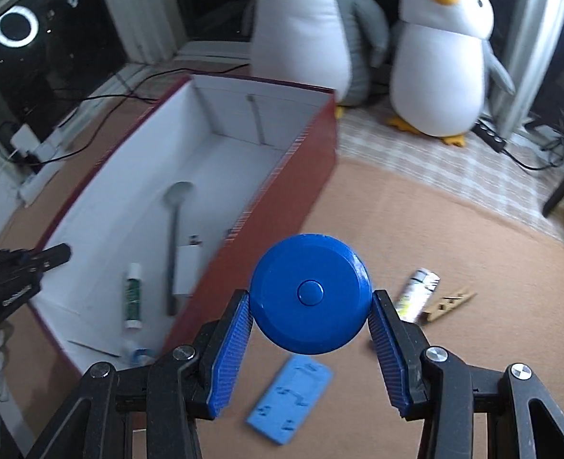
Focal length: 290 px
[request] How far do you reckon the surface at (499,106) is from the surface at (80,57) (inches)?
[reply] About 31 in
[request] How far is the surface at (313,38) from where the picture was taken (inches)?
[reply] About 11 in
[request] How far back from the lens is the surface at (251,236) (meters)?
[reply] About 0.20 m
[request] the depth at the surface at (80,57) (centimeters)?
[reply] About 45 cm
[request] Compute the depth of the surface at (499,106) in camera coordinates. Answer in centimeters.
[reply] About 31 cm
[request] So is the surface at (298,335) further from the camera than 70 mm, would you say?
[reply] Yes
